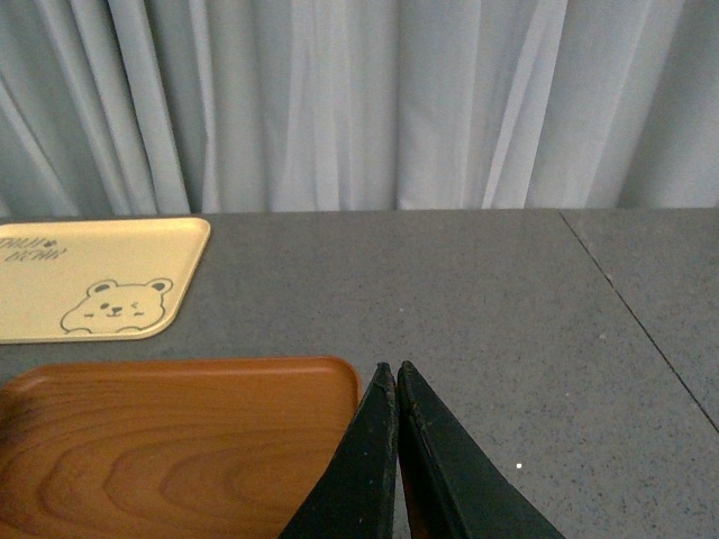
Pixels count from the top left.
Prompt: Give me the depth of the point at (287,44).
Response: Along the camera's viewing axis, the point at (287,44) is 19.6 inches out.

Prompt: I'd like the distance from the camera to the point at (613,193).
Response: Relative to the camera, the point at (613,193) sits at a depth of 25.6 inches.

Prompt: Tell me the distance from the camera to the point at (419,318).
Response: The depth of the point at (419,318) is 18.1 inches.

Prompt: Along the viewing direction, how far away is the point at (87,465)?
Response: The point at (87,465) lies at roughly 13.0 inches from the camera.

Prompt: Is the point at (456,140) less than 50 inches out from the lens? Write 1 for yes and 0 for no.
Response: 1

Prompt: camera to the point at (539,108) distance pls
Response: The distance between the lens and the point at (539,108) is 20.9 inches.

